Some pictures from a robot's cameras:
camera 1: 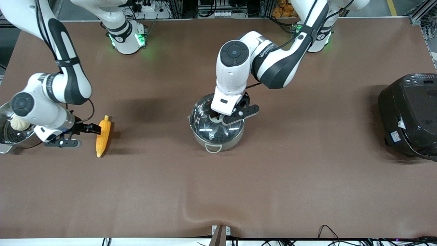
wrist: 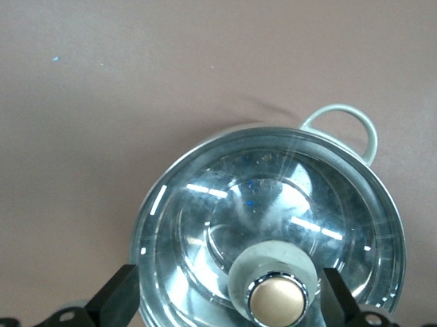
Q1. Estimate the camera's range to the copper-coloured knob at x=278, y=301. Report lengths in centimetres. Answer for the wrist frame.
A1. 20.9 centimetres

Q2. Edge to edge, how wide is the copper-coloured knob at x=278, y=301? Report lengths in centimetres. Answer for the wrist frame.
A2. 3.7 centimetres

